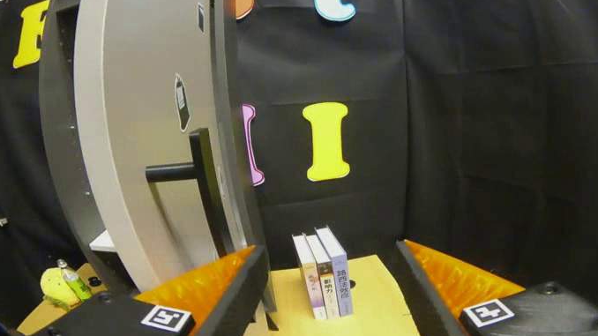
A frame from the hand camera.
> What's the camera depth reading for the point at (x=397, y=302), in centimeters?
68.3 cm
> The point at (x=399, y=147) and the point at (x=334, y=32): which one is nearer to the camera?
the point at (x=334, y=32)
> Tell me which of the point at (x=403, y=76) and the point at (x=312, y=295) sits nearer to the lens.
the point at (x=312, y=295)
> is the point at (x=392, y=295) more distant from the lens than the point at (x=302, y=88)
nope
